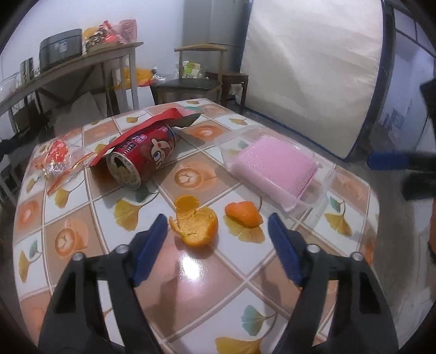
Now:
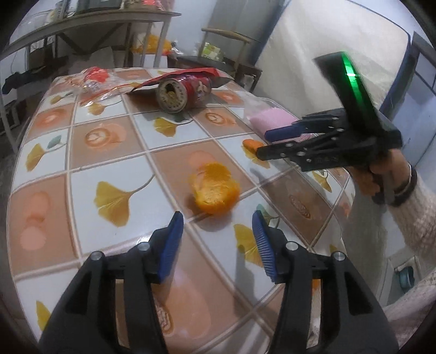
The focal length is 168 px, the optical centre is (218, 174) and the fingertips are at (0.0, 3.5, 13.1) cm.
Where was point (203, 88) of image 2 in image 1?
[160, 146]
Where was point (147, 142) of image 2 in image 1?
[108, 245]
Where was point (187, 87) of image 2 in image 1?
[134, 159]
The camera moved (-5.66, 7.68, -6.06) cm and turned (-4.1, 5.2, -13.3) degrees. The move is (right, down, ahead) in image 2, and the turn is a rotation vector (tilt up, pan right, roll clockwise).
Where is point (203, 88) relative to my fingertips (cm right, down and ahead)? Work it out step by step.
Match in image 1: (160, 146)
Lens distortion: large, but it has little effect on this depth
Corrected for the turn = (160, 146) rotated by (4.1, -5.2, 13.3) degrees = (151, 117)
Shift in x = 151 - 203 = -52 px
Pixels from centre = 151 - 218 = -67 px
Depth = (focal length × move right - pixels from centre × move ahead) / shift = (168 × (-5.66) - (-67) × (-6.06)) / (-52) = (-950.88 - 406.02) / (-52) = -1356.9 / (-52) = 26.1 cm
Right of the camera ≈ -2.6 cm
Down from the camera ≈ -14.6 cm
Offset = (right, down, depth) - fingertips = (-2.6, -14.6, 26.1) - (0.0, 3.5, 13.1) = (-2.6, -18.1, 13.0) cm
If I closed now, would that point be between the fingertips? no
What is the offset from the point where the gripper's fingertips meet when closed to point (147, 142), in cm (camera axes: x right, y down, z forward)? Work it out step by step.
Match in image 1: (108, 245)
Lens distortion: too large to triangulate
Depth ≈ 19.5 cm
Right of the camera ≈ -9.0 cm
Down from the camera ≈ -4.0 cm
Offset = (right, down, depth) - fingertips = (-9.0, -4.0, 19.5) - (0.0, 3.5, 13.1) = (-9.0, -7.5, 6.4) cm
If I closed now, would that point be between the fingertips? no
